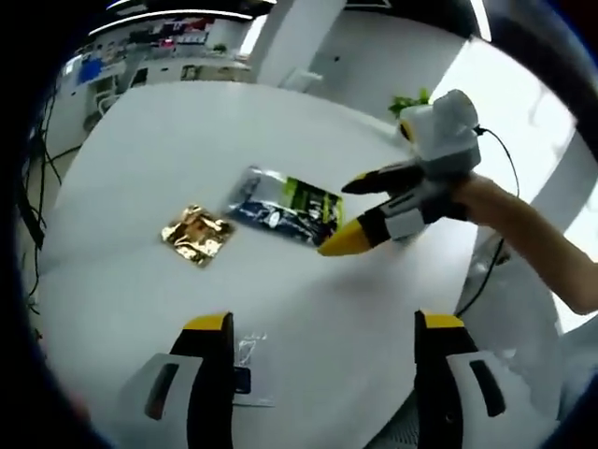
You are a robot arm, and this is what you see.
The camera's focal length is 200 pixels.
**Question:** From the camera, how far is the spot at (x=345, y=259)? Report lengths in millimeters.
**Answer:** roughly 240 mm

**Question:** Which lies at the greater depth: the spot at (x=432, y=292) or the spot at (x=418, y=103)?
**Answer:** the spot at (x=418, y=103)

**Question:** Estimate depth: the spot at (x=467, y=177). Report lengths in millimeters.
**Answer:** roughly 144 mm

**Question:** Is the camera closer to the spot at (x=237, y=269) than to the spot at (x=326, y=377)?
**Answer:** no

